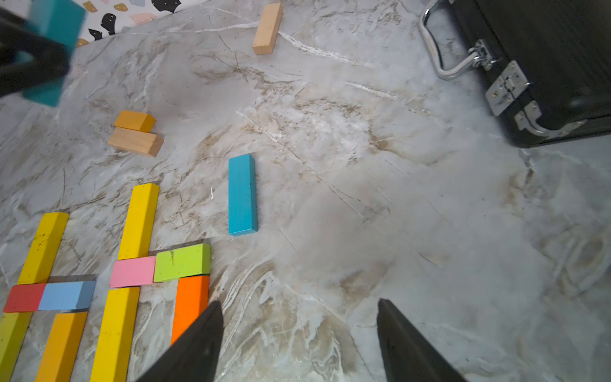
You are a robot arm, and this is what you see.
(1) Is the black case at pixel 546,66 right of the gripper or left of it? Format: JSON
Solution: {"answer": "right"}
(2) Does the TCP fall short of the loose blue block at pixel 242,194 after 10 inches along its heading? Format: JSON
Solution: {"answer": false}
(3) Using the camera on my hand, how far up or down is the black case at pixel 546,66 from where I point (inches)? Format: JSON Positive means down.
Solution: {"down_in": -3.7}
